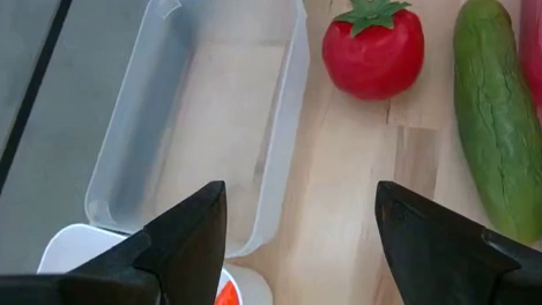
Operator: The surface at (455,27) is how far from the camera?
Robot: 25.6 cm
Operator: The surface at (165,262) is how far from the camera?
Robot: 6.3 cm
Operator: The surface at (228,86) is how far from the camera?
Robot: 32.4 cm
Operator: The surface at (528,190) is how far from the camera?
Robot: 20.6 cm
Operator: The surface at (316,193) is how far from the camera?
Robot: 27.9 cm
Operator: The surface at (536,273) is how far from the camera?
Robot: 5.9 cm
